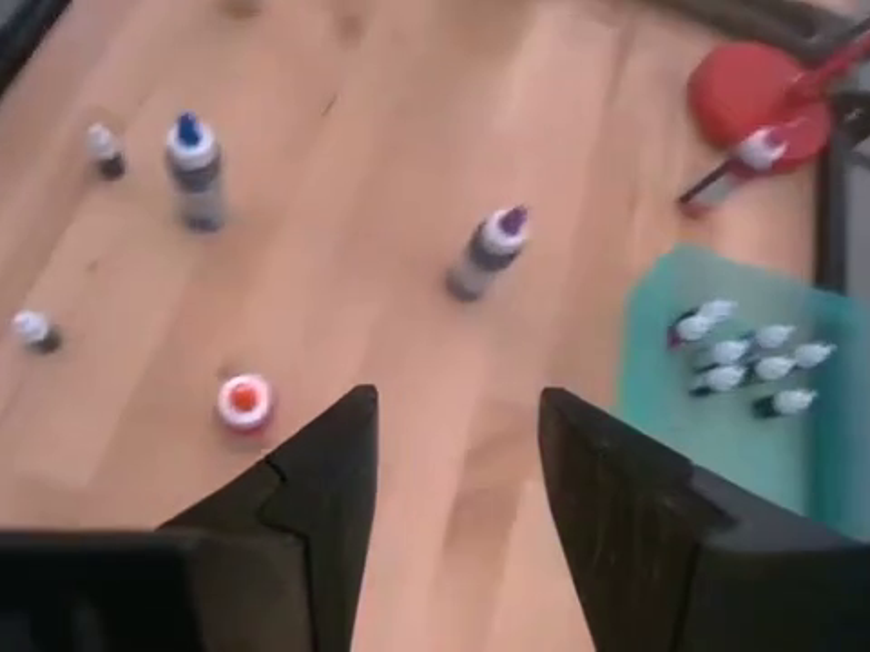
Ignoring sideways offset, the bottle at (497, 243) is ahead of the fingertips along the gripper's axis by 28.8 cm.
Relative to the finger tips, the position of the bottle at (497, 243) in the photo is higher.
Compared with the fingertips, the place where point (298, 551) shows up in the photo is lower.
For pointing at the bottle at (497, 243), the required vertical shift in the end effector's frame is down.
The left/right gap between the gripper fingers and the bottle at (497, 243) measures 5.1 cm to the right.
